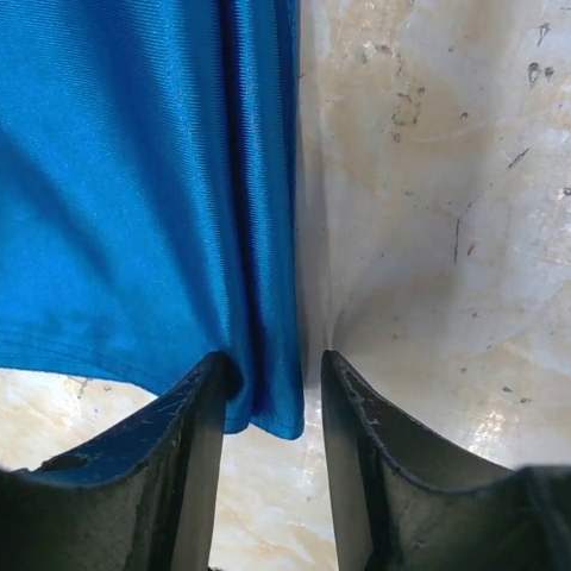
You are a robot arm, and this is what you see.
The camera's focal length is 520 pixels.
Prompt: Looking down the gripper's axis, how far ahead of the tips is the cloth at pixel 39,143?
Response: 4.6 cm from the fingertips.

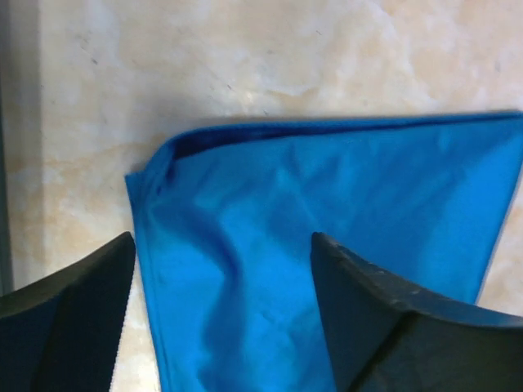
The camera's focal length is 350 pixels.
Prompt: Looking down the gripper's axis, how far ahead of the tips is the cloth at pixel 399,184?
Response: 6.5 cm from the fingertips.

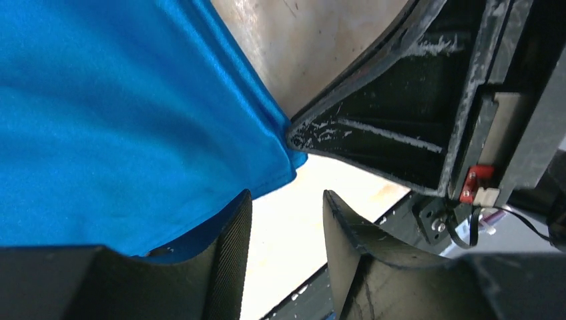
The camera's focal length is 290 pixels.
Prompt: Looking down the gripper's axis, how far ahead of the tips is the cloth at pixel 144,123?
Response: 1.6 cm from the fingertips.

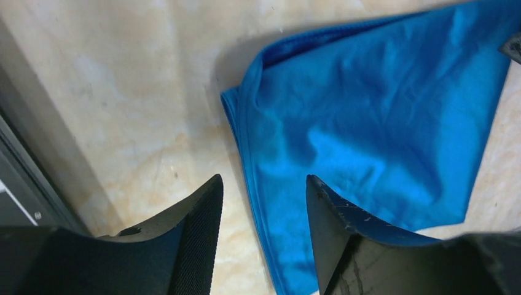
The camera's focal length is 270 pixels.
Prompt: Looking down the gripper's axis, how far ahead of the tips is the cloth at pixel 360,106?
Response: 6.9 cm from the fingertips.

